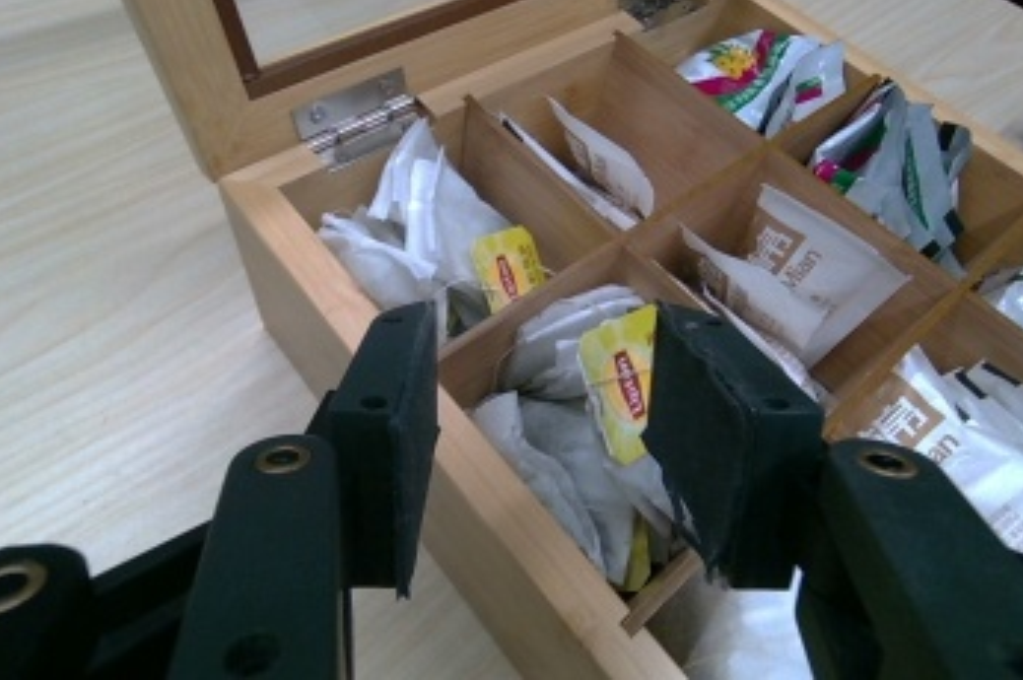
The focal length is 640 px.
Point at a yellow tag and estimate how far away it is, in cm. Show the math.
Pixel: (616, 347)
Edge pixels: (609, 447), (618, 320)
Span in pixels = sqrt((618 - 609)^2 + (447 - 320)^2) = 127 px
Physical span ≈ 2.7 cm
Distance = focal length * physical span / span in pixels = 640 * 2.7 / 127 = 13.6 cm
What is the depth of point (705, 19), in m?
0.259
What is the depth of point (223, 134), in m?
0.173
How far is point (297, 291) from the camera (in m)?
0.164
